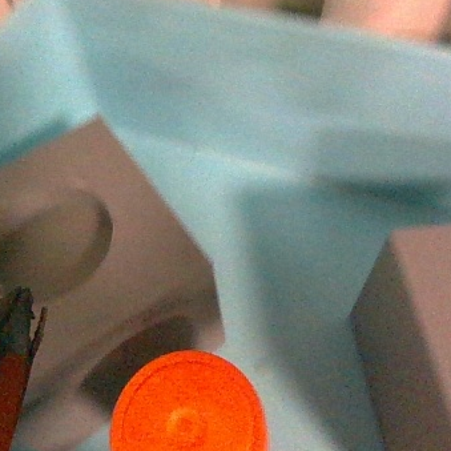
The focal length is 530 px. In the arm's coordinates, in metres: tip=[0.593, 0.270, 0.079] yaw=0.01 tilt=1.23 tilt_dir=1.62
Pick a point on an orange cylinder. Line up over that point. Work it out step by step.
Orange cylinder: at (189, 426)
Where the gripper would land: (230, 404)
Gap right in the image ≈ -0.012 m
Gap up in the image ≈ -0.006 m
Image right, in the arm's axes = (cos(yaw), sin(yaw)) = (cos(0.01), sin(0.01)) = (1.000, 0.010)
Image up, in the arm's axes = (-sin(yaw), cos(yaw)) = (-0.010, 1.000)
Move = gap right × image right + gap up × image up = -0.012 × (1.000, 0.010) + (-0.006) × (-0.010, 1.000) = (-0.012, -0.006) m
Goal = tip + move = (0.593, 0.270) + (-0.012, -0.006) = (0.581, 0.264) m
Length of the move = √((-0.012)² + (-0.006)²) = 0.013 m
Lined up to begin with (within 0.02 m)? 0.013 < 0.02, so yes
